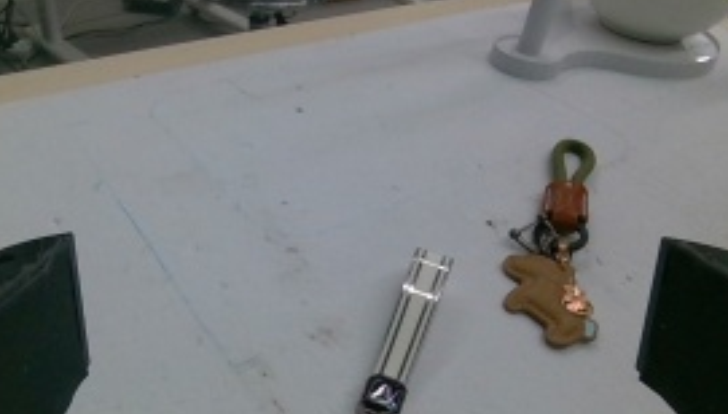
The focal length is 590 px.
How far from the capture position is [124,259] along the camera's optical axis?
0.883 ft

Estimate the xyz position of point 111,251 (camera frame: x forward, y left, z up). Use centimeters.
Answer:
(27.2, 12.3, -2.1)

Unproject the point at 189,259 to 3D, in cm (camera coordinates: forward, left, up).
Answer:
(27.6, 8.5, -2.5)

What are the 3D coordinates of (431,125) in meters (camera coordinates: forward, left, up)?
(0.415, -0.045, 0.057)

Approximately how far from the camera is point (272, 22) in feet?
4.16

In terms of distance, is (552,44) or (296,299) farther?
(552,44)

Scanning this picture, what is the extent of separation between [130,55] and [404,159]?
0.26m

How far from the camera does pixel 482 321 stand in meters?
0.27

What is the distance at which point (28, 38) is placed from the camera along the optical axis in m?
1.70

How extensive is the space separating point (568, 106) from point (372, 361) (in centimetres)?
30.3

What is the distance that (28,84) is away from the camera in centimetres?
39.8

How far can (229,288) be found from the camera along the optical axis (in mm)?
265

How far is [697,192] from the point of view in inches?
15.46

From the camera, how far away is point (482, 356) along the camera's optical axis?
258mm

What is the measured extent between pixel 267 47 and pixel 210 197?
24.1 cm

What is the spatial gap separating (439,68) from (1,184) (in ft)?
1.11

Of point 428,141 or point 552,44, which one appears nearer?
point 428,141

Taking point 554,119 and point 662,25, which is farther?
point 662,25

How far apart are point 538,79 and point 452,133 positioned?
0.13m

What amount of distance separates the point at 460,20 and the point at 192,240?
0.40 meters

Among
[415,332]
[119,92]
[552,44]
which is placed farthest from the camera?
[552,44]

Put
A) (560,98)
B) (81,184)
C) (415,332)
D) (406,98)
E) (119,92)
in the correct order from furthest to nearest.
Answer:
(560,98) → (406,98) → (119,92) → (81,184) → (415,332)

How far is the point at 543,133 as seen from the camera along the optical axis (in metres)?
0.43
